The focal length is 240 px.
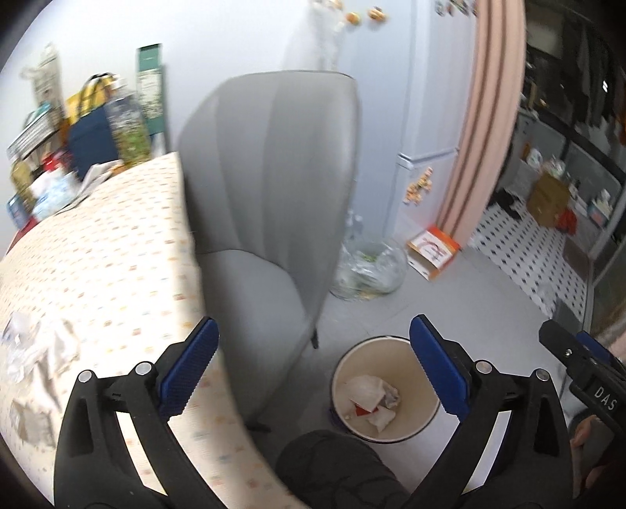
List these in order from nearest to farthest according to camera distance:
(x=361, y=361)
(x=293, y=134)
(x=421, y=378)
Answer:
(x=293, y=134) → (x=421, y=378) → (x=361, y=361)

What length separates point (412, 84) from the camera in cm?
61.1

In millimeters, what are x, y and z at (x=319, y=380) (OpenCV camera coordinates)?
(25, 484, 806)

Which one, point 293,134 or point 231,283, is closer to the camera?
point 293,134

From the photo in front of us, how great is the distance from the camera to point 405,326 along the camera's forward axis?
95.3 cm

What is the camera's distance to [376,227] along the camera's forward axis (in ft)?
3.621

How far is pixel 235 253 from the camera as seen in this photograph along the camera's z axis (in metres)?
0.656

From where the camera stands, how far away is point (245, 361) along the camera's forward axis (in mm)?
441

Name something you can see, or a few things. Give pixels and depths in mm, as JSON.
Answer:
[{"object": "bin", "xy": [427, 396], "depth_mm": 449}]

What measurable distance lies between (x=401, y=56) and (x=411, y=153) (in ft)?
1.193

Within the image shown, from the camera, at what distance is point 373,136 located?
872 millimetres

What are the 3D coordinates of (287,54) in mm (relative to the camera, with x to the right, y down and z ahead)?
(-108, -852, 789)

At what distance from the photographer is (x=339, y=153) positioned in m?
0.344

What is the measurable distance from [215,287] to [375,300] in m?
0.732

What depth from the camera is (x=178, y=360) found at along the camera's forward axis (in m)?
0.071

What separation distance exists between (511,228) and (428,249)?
3.628ft

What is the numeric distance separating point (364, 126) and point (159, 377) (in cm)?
102.3

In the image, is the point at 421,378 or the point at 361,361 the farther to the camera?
the point at 361,361
